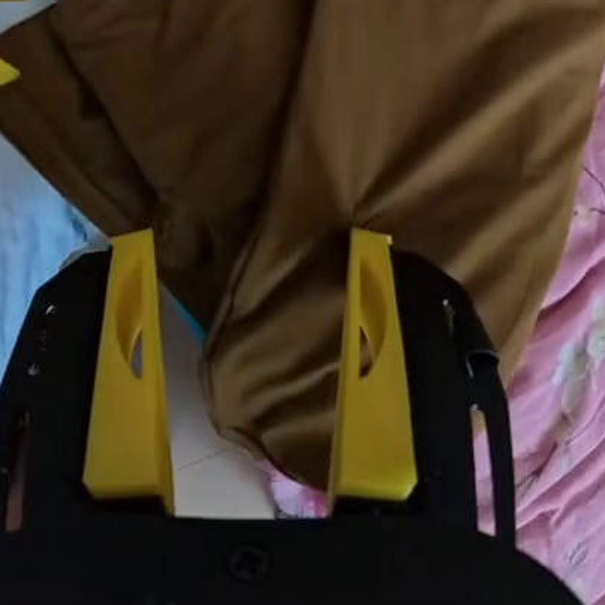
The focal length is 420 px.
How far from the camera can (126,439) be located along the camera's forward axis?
0.220 feet

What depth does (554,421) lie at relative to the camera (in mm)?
230

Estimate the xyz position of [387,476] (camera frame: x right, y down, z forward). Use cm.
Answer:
(1.4, 2.9, 6.7)

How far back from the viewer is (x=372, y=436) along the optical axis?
0.07 m

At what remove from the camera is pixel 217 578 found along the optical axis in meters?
0.05

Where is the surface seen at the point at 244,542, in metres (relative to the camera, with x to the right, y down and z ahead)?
(-0.007, 0.032, 0.052)

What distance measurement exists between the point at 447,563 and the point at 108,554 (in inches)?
1.76

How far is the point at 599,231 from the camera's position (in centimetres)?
22.3

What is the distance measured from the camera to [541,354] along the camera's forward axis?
0.728 ft

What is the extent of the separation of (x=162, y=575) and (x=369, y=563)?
26 mm

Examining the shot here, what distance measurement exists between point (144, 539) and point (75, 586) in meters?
0.01

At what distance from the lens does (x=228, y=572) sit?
49 mm

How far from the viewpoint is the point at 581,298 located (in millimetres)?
227

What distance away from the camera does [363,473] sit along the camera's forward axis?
0.221 ft

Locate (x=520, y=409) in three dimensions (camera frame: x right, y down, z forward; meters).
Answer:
(0.123, 0.063, 0.222)
